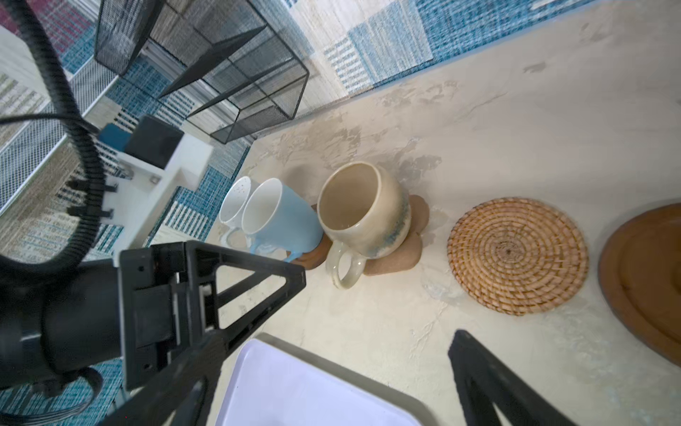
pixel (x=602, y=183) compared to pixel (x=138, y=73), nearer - pixel (x=602, y=183)
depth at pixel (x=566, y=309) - 19.1 cm
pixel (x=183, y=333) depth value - 12.0 cm
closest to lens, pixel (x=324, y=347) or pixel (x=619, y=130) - pixel (x=619, y=130)
